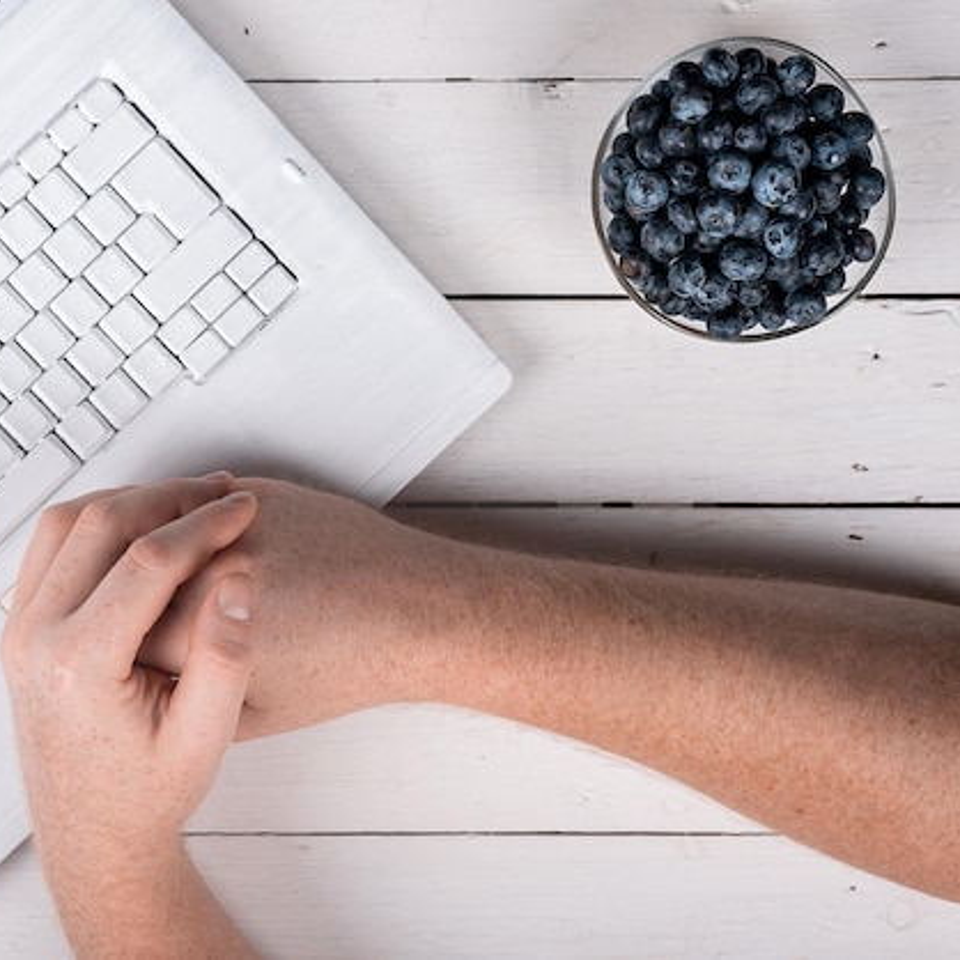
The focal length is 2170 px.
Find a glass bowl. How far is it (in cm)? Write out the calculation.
Pixel: (740, 217)
Endpoints: (687, 51), (793, 331)
Apparent size = √((793 - 687)² + (331 - 51)²) = 299 px
Physical size ≈ 12.0 cm
Distance from the camera = focal length · physical size / apparent size = 2170 · 12.0 / 299 = 87.1 cm
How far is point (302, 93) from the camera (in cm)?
94.3
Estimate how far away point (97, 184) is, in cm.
88.5
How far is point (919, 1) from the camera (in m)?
0.938
